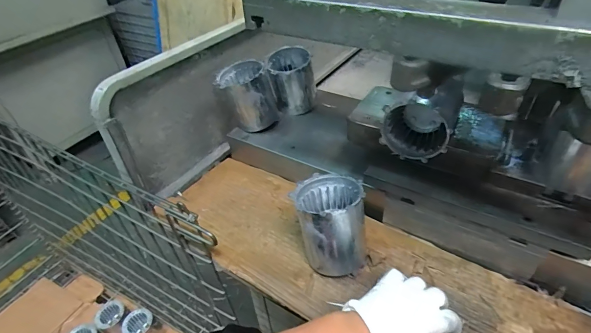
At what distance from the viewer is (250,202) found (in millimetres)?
606

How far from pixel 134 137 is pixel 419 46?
1.514ft

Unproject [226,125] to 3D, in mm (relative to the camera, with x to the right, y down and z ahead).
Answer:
(-152, -90, 744)

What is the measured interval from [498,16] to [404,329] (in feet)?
1.034

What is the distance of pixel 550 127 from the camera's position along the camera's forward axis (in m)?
0.420

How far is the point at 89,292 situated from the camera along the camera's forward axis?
1189mm

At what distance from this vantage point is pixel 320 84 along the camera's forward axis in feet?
3.382

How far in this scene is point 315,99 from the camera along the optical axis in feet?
2.324

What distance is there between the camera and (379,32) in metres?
0.316

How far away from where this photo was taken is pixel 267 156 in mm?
664

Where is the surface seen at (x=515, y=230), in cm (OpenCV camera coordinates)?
(27.9, 8.1, 42.7)

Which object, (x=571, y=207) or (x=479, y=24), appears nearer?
(x=479, y=24)

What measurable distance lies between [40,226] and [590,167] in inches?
62.77

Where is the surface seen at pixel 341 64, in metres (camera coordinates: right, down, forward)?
(0.153, -0.338, 1.114)

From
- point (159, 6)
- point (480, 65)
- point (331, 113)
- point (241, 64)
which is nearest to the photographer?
point (480, 65)

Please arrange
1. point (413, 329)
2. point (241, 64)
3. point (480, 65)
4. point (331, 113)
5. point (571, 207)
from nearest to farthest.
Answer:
point (480, 65), point (413, 329), point (571, 207), point (241, 64), point (331, 113)

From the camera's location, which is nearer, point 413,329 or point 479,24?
point 479,24

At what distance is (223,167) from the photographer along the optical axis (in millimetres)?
700

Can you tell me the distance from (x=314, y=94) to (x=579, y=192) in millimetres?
461

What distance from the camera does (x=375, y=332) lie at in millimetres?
357

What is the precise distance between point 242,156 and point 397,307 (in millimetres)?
435

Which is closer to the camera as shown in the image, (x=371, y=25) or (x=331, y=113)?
(x=371, y=25)

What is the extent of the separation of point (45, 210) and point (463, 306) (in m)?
1.370
